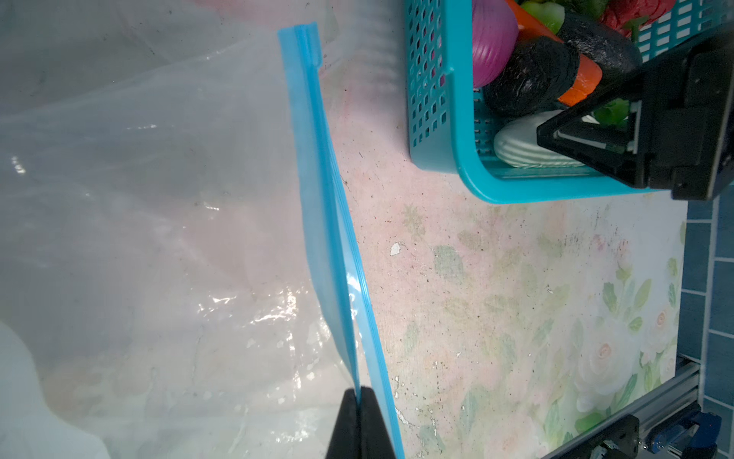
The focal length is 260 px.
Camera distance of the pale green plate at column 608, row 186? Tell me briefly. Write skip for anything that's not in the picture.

skip

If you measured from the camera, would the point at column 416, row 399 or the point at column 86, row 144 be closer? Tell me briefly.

The point at column 86, row 144, by the look of it.

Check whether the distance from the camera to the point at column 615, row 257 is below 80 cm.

yes

